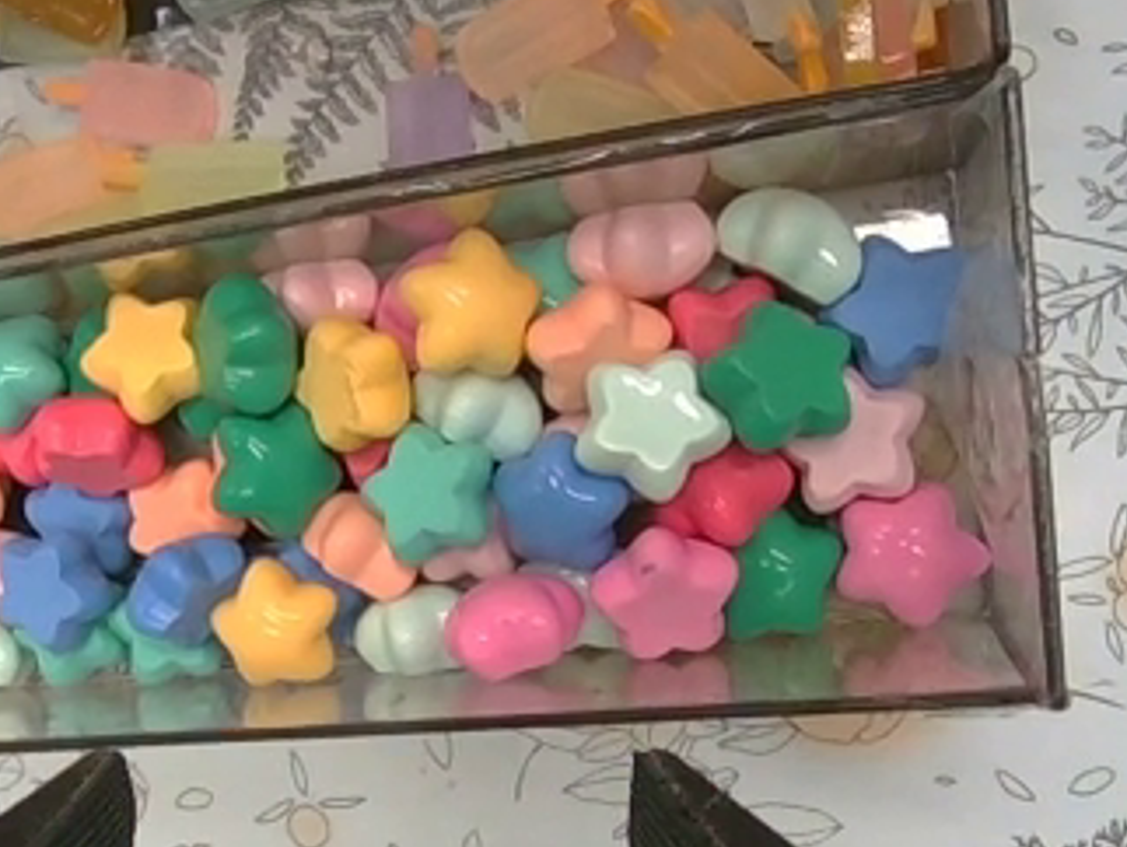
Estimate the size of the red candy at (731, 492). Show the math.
Actual span: about 1.9 cm
Endpoints: (688, 536), (772, 452)
Span in the image = sqrt((772 - 688)^2 + (536 - 452)^2) = 119 px
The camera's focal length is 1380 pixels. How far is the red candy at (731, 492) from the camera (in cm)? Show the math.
Distance from the camera = focal length * actual span / span in the image = 1380 * 1.9 / 119 = 22.0 cm
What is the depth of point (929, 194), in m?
0.22
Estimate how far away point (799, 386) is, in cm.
21.2
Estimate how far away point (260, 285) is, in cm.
23.8
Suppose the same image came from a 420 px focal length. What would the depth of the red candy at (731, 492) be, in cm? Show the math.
Distance from the camera = focal length * actual span / span in the image = 420 * 1.9 / 119 = 6.7 cm
